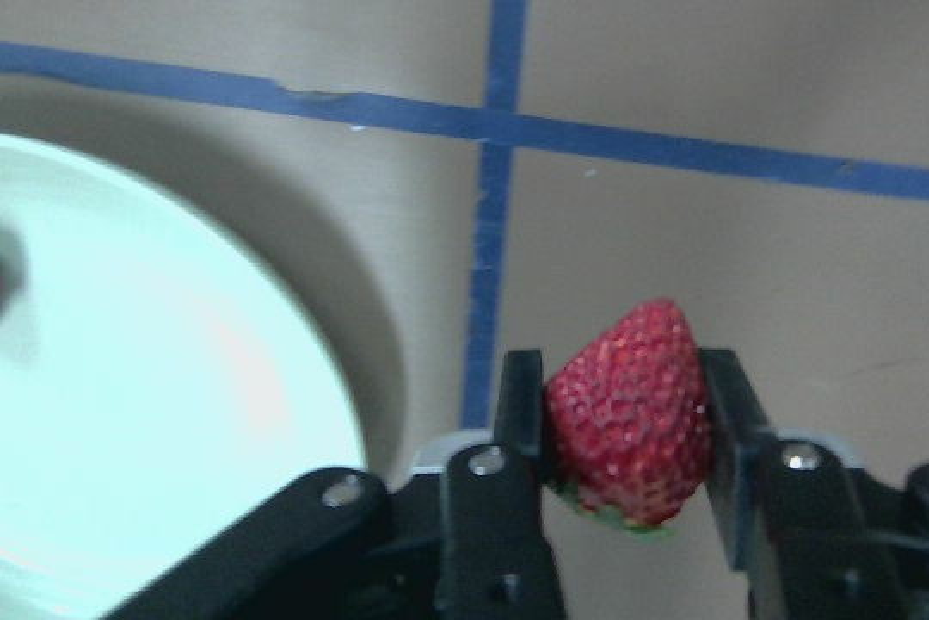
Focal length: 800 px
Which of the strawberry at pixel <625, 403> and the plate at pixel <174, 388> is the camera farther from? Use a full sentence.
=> In terms of distance to the camera, between the strawberry at pixel <625, 403> and the plate at pixel <174, 388> the larger belongs to the plate.
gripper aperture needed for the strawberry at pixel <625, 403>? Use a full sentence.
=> From the image, the width of the strawberry at pixel <625, 403> is estimated at 1.0 in.
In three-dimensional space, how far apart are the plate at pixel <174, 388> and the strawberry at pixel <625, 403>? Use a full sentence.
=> In the real scene, the plate at pixel <174, 388> and the strawberry at pixel <625, 403> are separated by 7.5 in, point to point.
